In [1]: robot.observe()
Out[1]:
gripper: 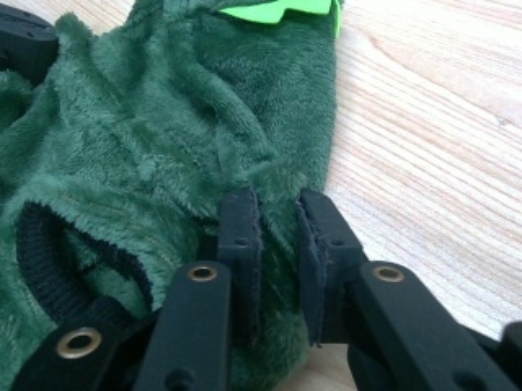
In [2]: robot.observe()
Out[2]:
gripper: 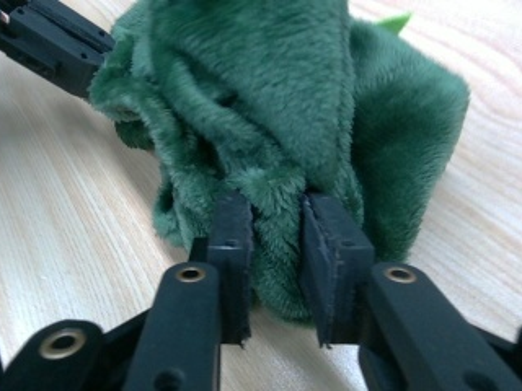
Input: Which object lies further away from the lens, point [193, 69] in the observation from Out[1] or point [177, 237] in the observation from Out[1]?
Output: point [193, 69] in the observation from Out[1]
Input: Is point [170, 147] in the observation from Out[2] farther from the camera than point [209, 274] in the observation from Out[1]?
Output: Yep.
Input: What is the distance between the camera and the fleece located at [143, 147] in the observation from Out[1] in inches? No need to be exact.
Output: 4
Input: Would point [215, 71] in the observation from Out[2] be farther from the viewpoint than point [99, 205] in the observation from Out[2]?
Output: Nope.
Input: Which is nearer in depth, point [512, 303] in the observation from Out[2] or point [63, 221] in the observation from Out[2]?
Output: point [512, 303] in the observation from Out[2]
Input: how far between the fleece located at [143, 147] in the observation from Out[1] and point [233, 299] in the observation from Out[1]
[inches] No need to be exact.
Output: 2
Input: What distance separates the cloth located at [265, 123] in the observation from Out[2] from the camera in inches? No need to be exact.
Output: 4
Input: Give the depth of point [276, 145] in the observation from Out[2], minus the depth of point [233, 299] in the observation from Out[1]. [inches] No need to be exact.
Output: 1
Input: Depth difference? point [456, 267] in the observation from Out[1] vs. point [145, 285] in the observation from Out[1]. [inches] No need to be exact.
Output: 1
